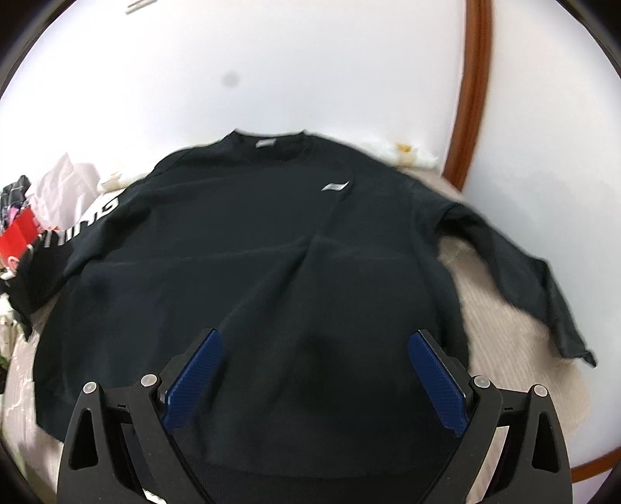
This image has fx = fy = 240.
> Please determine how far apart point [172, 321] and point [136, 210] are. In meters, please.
around 0.242 m
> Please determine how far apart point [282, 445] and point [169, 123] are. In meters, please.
around 0.597 m
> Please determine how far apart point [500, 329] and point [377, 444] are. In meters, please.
around 0.188 m
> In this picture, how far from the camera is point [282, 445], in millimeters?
around 140 mm
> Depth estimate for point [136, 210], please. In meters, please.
around 0.309 m
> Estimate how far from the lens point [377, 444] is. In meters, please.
around 0.141 m
